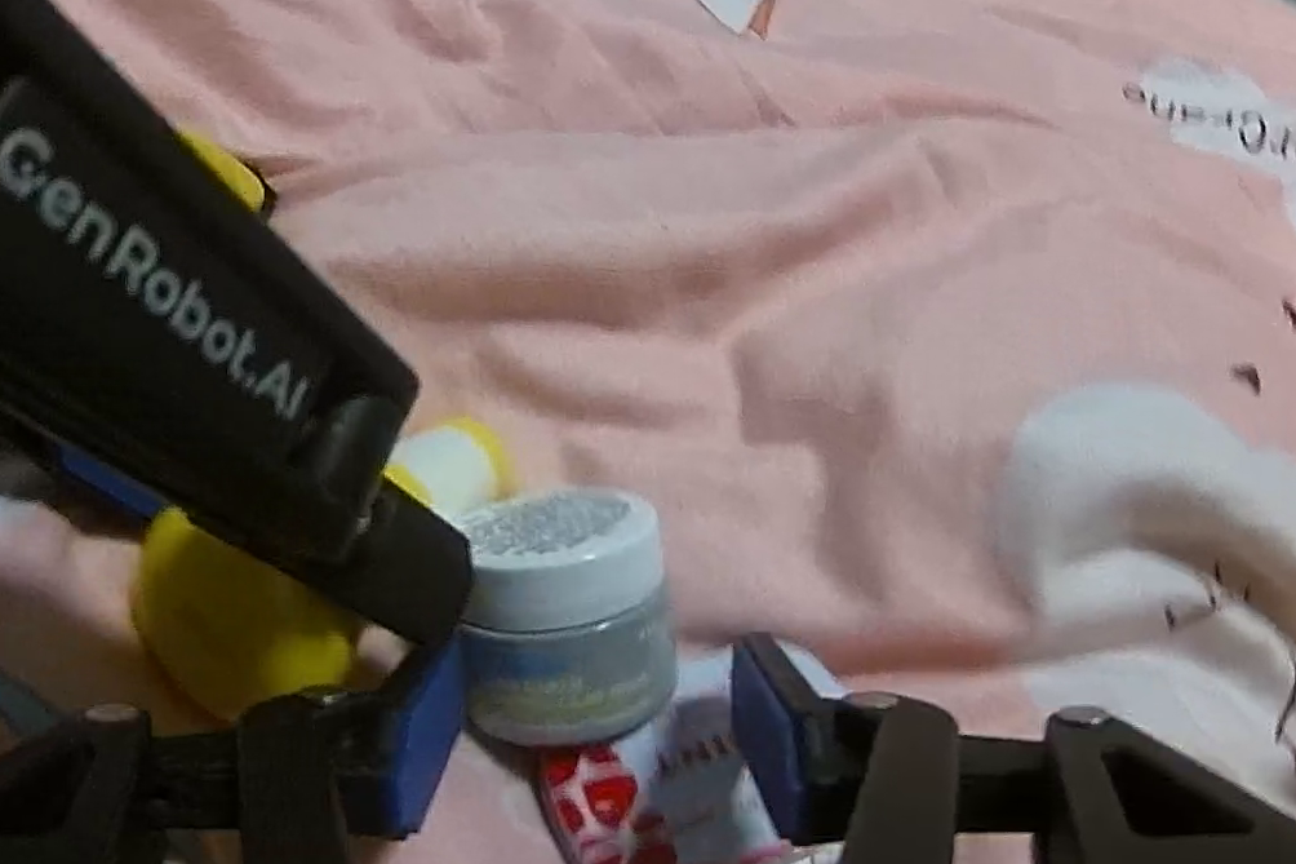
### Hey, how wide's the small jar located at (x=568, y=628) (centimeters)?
Roughly 3.1 cm.

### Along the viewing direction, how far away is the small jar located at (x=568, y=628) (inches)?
Maybe 5.3 in.

